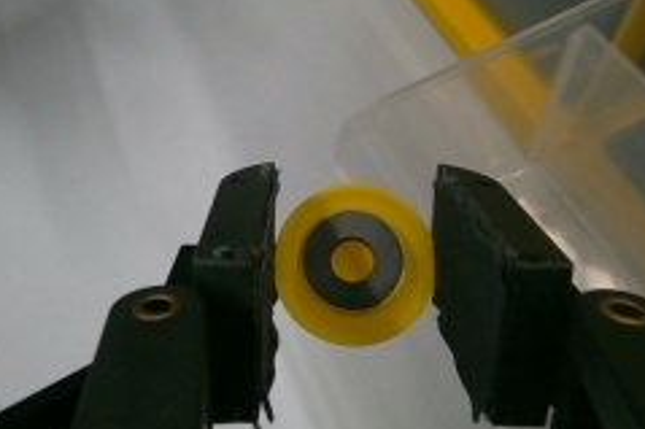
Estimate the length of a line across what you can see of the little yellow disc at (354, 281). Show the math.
True size ≈ 2.4 cm
Opposite edges: (354, 184), (354, 344)
Size in the image = 344 − 184 = 160 px
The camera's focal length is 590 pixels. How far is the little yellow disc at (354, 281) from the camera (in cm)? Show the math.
Distance = focal length × true size ÷ size in the image = 590 × 2.4 ÷ 160 = 8.8 cm
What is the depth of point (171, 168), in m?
0.274
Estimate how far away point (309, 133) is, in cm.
27.4
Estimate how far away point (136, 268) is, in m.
0.250
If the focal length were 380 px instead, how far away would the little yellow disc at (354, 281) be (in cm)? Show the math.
Distance = focal length × true size ÷ size in the image = 380 × 2.4 ÷ 160 = 5.7 cm
